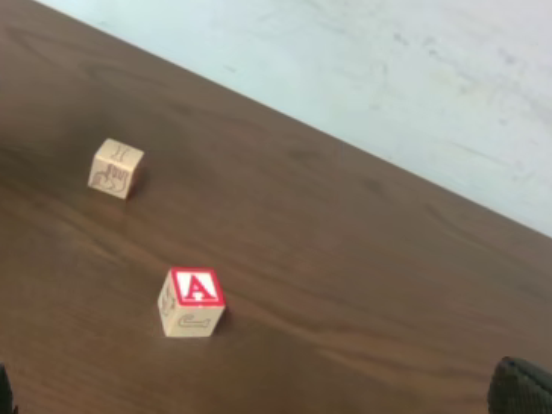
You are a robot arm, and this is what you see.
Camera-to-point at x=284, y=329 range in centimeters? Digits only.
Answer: 33.5
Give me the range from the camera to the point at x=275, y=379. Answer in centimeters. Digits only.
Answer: 29.9
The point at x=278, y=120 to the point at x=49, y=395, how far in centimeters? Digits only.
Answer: 42.7
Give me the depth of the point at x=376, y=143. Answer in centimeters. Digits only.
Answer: 63.4
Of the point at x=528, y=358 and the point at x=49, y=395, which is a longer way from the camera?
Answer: point at x=528, y=358
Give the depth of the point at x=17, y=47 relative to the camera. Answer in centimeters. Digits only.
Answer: 48.5
